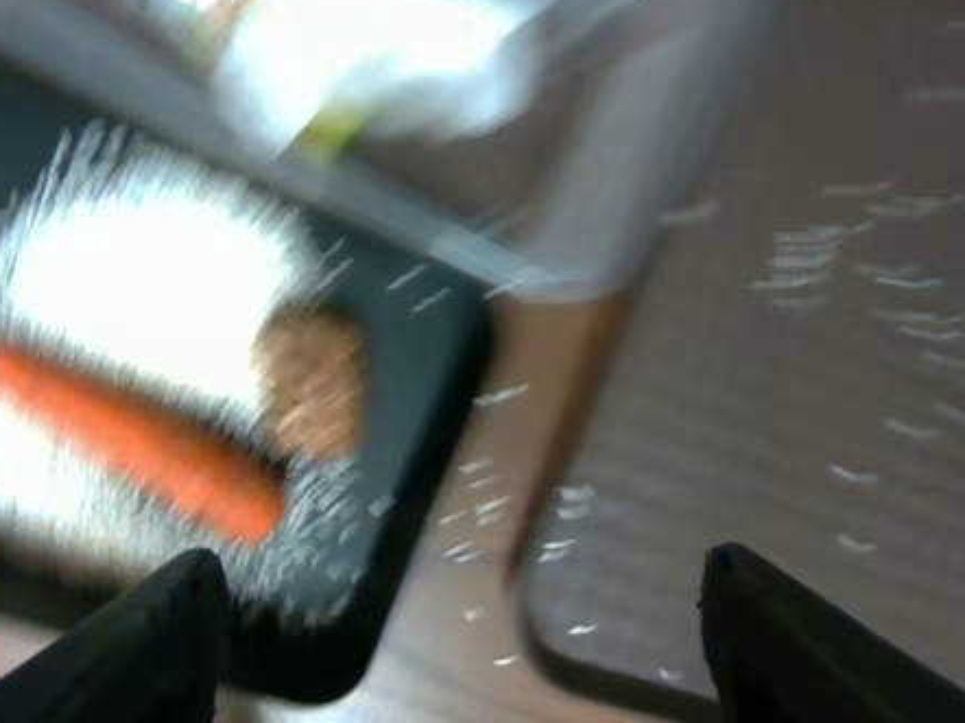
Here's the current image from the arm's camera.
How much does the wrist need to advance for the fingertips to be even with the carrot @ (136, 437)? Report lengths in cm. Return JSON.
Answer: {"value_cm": 17.0}
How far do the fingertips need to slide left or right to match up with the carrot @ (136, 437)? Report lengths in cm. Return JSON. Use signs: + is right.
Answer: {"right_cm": -13.4}
